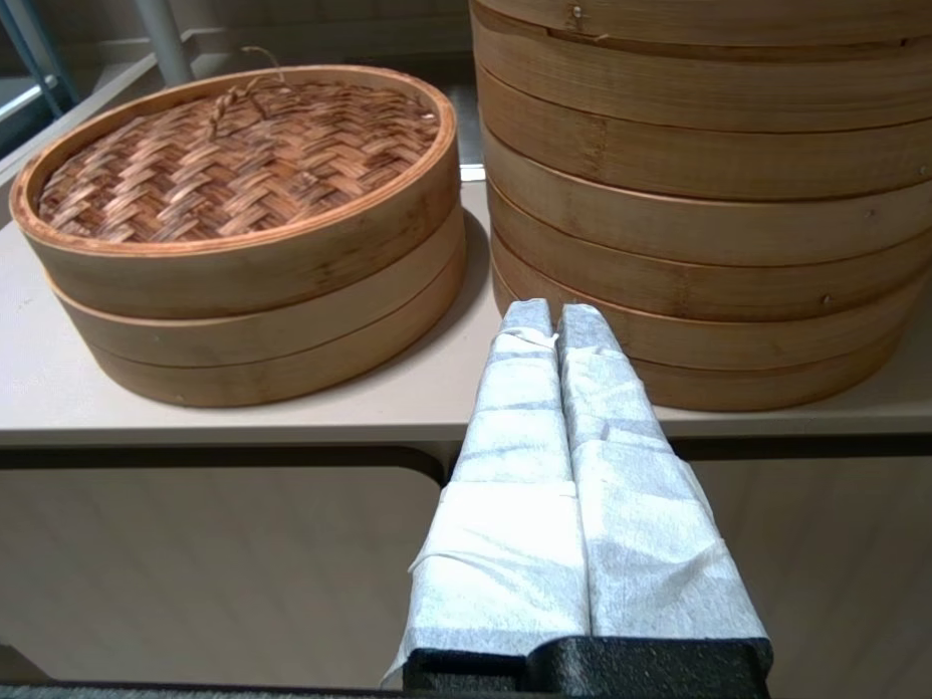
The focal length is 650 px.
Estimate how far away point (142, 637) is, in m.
0.56
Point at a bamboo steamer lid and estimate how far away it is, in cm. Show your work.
Pixel: (260, 183)
Endpoints: (27, 236), (456, 151)
Size in the image = sqrt((456 - 27)**2 + (236 - 151)**2) = 437 px
Real size ~ 23.7 cm
Distance = focal length * real size / size in the image = 650 * 23.7 / 437 = 35.3 cm
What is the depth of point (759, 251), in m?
0.29
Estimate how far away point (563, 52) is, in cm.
27.0
